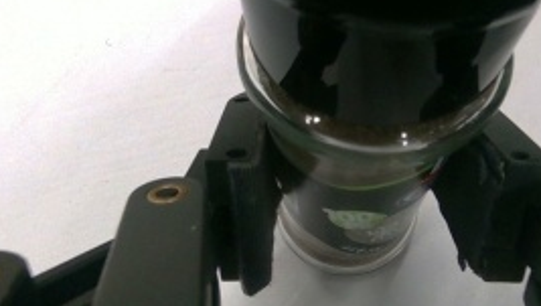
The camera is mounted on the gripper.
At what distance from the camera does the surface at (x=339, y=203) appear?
Roughly 7.4 cm.

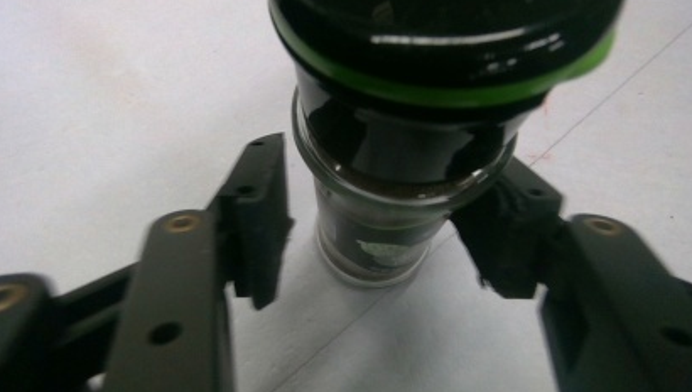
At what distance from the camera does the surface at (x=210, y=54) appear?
Roughly 17.7 cm.

